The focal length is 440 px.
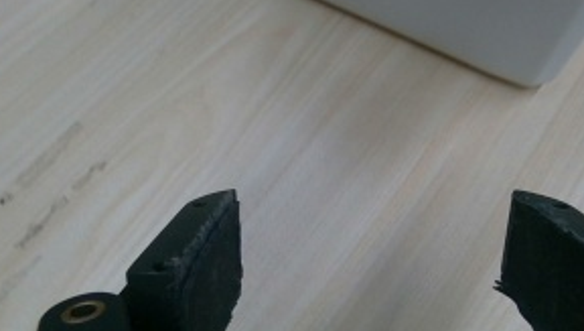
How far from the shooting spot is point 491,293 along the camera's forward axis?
16.4 centimetres

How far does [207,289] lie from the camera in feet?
0.267

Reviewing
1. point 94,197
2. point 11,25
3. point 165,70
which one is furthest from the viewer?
point 11,25

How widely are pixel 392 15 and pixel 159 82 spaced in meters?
0.120

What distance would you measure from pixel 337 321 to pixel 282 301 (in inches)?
0.93

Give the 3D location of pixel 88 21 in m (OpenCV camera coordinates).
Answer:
(-0.111, -0.079, 0.258)

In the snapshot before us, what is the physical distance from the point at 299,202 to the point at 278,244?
0.021 meters

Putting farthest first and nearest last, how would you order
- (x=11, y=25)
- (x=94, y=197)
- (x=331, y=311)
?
(x=11, y=25) → (x=94, y=197) → (x=331, y=311)

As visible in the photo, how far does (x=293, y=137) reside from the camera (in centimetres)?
20.7

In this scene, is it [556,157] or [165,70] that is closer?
[556,157]

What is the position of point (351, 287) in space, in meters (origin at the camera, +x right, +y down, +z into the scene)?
(0.024, 0.049, 0.174)

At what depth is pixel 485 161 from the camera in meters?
0.187

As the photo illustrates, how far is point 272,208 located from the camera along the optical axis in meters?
0.194

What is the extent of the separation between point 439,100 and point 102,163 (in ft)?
0.529

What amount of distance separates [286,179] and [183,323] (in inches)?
5.11

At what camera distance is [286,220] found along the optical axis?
190 mm

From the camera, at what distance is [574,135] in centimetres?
18.6

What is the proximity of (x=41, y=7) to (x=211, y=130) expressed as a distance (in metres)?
0.137

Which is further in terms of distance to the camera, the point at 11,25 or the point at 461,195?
the point at 11,25

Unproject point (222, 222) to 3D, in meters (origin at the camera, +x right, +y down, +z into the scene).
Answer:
(-0.014, 0.012, 0.090)

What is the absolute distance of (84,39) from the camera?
0.252m

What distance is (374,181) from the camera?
192mm
